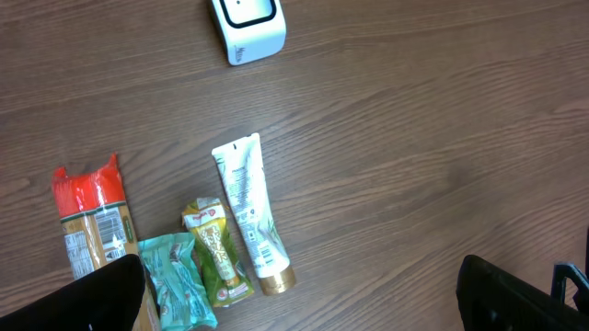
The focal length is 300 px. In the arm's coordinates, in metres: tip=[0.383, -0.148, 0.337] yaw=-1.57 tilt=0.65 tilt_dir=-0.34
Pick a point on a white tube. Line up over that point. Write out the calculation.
White tube: pixel (250, 211)
Spot straight below the gripper: (236, 224)
Offset right in the image ≈ 0.016 m
Offset up in the image ≈ 0.018 m
Image right, in the arm's axes = (cos(yaw), sin(yaw)) = (cos(-1.57), sin(-1.57)) = (0.001, -1.000)
Image up, in the arm's axes = (-sin(yaw), cos(yaw)) = (1.000, 0.001)
Move = offset right × image right + offset up × image up = 0.016 × (0.001, -1.000) + 0.018 × (1.000, 0.001) = (0.018, -0.016) m
New position = tip + move = (0.383, -0.148) + (0.018, -0.016) = (0.401, -0.164) m
Distance to move = √(0.018² + (-0.016)²) = 0.024 m
Lined up already (within 0.02 m)? 0.024 ≥ 0.02, so no
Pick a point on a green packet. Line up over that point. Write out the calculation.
Green packet: pixel (218, 265)
Spot straight below the gripper: (236, 224)
Offset right in the image ≈ -0.021 m
Offset up in the image ≈ -0.048 m
Image right, in the arm's axes = (cos(yaw), sin(yaw)) = (cos(-1.57), sin(-1.57)) = (0.001, -1.000)
Image up, in the arm's axes = (-sin(yaw), cos(yaw)) = (1.000, 0.001)
Move = offset right × image right + offset up × image up = -0.021 × (0.001, -1.000) + (-0.048) × (1.000, 0.001) = (-0.048, 0.021) m
New position = tip + move = (0.383, -0.148) + (-0.048, 0.021) = (0.335, -0.127) m
Distance to move = √((-0.048)² + 0.021²) = 0.052 m
Lined up already (within 0.02 m)? 0.052 ≥ 0.02, so no
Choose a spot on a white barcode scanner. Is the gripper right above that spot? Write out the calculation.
White barcode scanner: pixel (246, 27)
Spot straight below the gripper: (236, 224)
Offset right in the image ≈ 0.000 m
Offset up in the image ≈ 0.262 m
Image right, in the arm's axes = (cos(yaw), sin(yaw)) = (cos(-1.57), sin(-1.57)) = (0.001, -1.000)
Image up, in the arm's axes = (-sin(yaw), cos(yaw)) = (1.000, 0.001)
Move = offset right × image right + offset up × image up = 0.000 × (0.001, -1.000) + 0.262 × (1.000, 0.001) = (0.262, 0.000) m
New position = tip + move = (0.383, -0.148) + (0.262, 0.000) = (0.645, -0.148) m
Distance to move = √(0.262² + 0.000²) = 0.262 m
Lined up (within 0.02 m)? 0.262 ≥ 0.02, so no
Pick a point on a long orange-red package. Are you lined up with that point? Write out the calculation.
Long orange-red package: pixel (90, 229)
Spot straight below the gripper: (236, 224)
Offset right in the image ≈ -0.168 m
Offset up in the image ≈ -0.005 m
Image right, in the arm's axes = (cos(yaw), sin(yaw)) = (cos(-1.57), sin(-1.57)) = (0.001, -1.000)
Image up, in the arm's axes = (-sin(yaw), cos(yaw)) = (1.000, 0.001)
Move = offset right × image right + offset up × image up = -0.168 × (0.001, -1.000) + (-0.005) × (1.000, 0.001) = (-0.005, 0.168) m
New position = tip + move = (0.383, -0.148) + (-0.005, 0.168) = (0.378, 0.020) m
Distance to move = √((-0.005)² + 0.168²) = 0.168 m
Lined up (within 0.02 m)? 0.168 ≥ 0.02, so no
